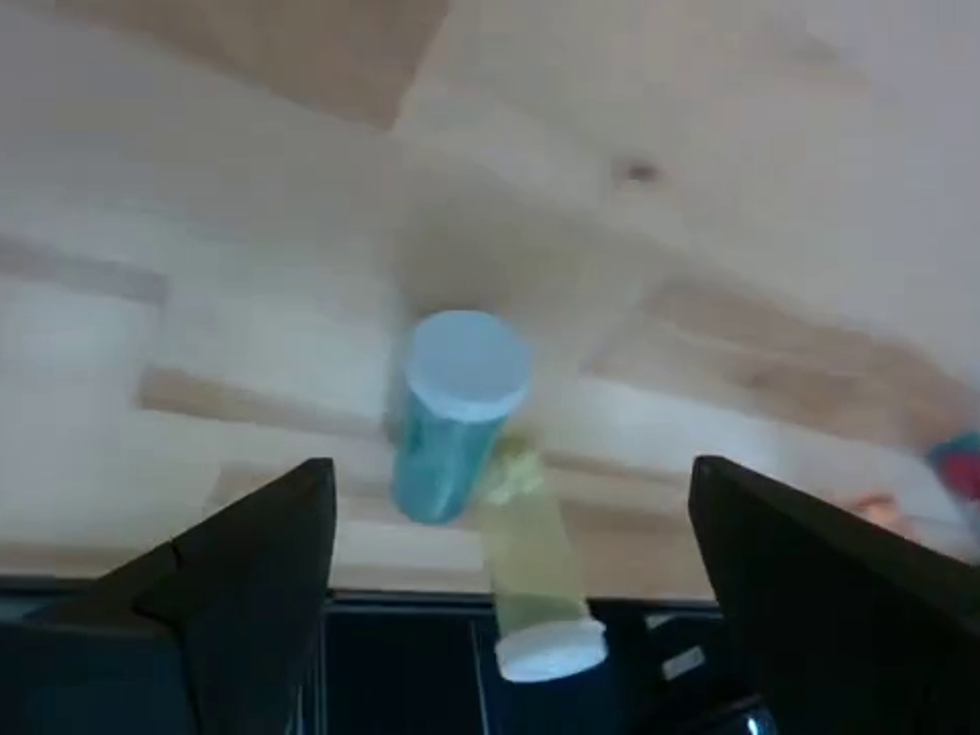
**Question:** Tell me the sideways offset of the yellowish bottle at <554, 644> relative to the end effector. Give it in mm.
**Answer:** For the yellowish bottle at <554, 644>: 14 millimetres to the right.

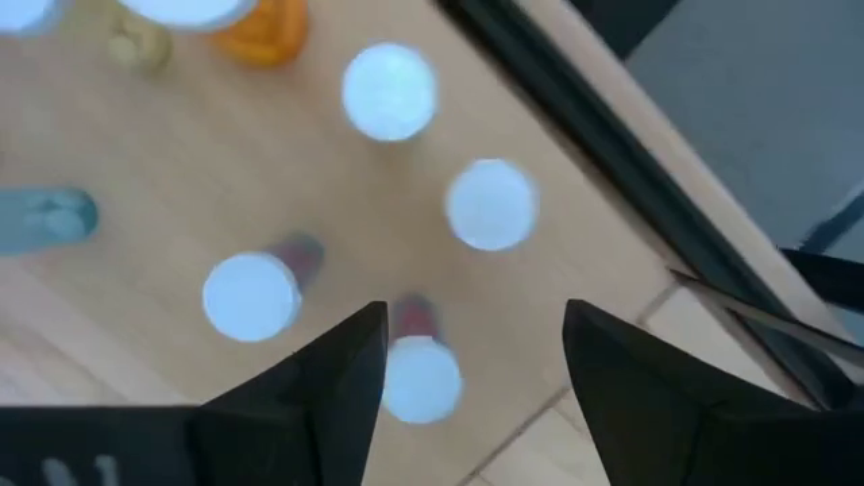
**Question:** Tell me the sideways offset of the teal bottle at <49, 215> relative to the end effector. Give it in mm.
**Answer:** For the teal bottle at <49, 215>: 153 millimetres to the left.

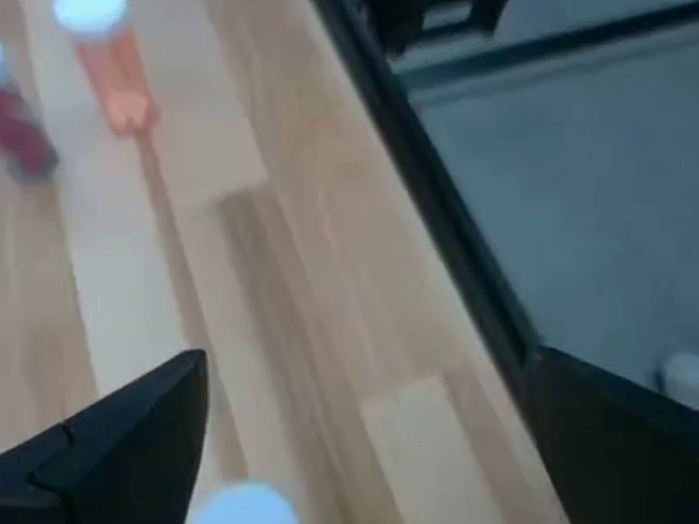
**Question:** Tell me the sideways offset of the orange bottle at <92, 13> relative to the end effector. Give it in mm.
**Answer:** For the orange bottle at <92, 13>: 91 millimetres to the left.

